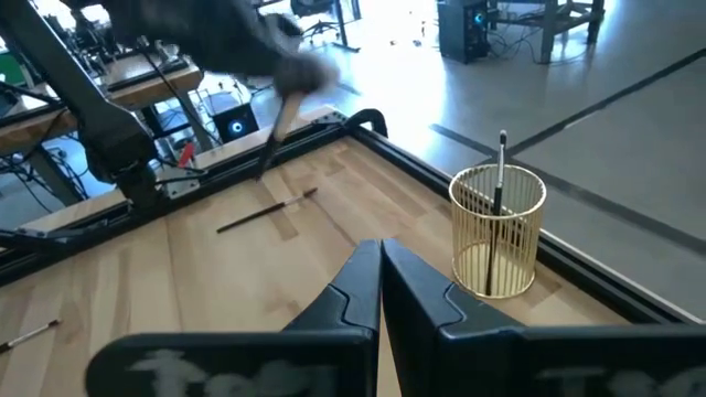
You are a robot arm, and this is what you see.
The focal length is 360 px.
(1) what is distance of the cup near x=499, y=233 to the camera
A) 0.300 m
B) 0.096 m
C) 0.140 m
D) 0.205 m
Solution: A) 0.300 m
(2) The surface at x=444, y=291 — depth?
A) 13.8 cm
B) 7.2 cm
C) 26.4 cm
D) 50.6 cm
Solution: B) 7.2 cm
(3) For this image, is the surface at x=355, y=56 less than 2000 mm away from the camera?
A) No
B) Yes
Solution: A) No
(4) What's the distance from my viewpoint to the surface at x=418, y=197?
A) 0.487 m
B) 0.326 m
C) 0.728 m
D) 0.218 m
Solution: A) 0.487 m
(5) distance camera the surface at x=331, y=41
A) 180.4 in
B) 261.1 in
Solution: A) 180.4 in
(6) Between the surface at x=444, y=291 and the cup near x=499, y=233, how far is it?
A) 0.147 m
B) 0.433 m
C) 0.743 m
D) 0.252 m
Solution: D) 0.252 m
